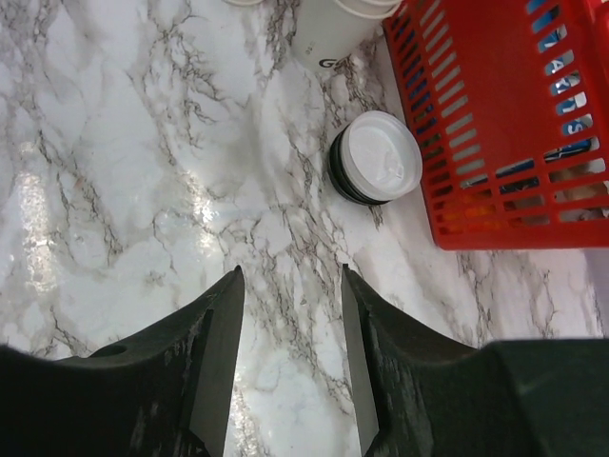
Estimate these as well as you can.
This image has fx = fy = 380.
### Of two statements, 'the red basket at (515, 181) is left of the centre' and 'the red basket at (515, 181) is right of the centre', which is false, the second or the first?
the first

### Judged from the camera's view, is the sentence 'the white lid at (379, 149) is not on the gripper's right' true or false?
false

